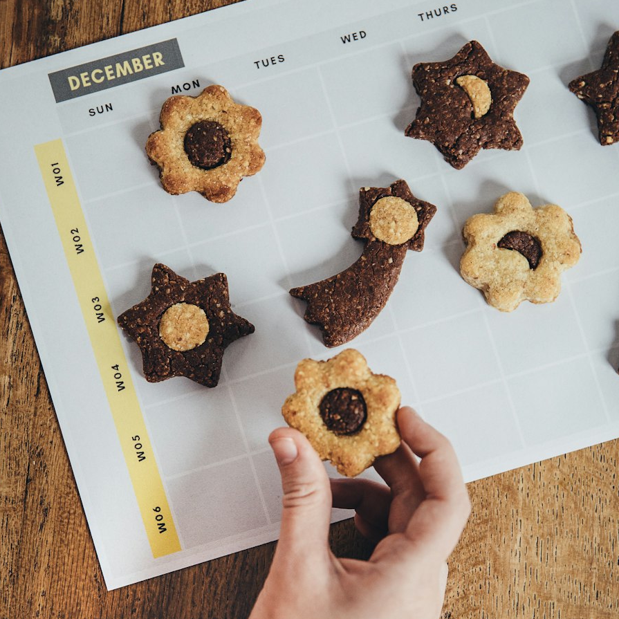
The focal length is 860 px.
From the viewpoint of this photo, the cookie at (373, 268) is 34.5 centimeters away.
The distance between the lens and the flower-shaped vanilla cookie at (344, 410) is 31.5 centimeters.
Going straight from the star-shaped cookie at (184, 327) to the cookie at (373, 268) covers 8.0 centimeters.
The z-distance from the camera to the star-shaped cookie at (184, 327) is 34.4 centimeters.
In this image, the depth of point (520, 506) is roughly 35.2 centimeters.
From the lens, point (153, 68) is about 35.7 centimeters away.
A straight line from the flower-shaped vanilla cookie at (344, 410) to point (421, 342) would be 5.8 centimeters long.
As the crow flies, point (520, 506) to point (153, 68) is 23.7 centimeters.
